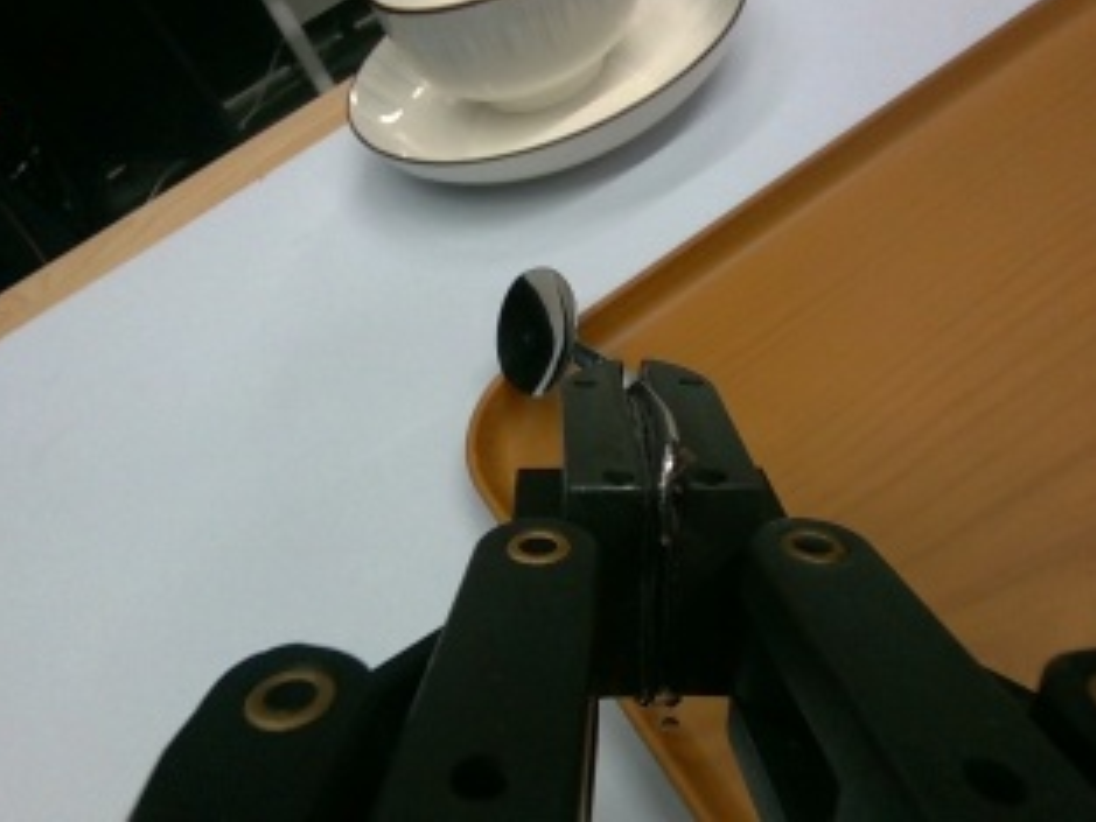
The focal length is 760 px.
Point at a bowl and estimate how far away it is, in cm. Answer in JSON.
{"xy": [509, 26], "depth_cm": 27.3}
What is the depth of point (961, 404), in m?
0.195
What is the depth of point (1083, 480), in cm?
17.4
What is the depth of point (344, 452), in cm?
25.6
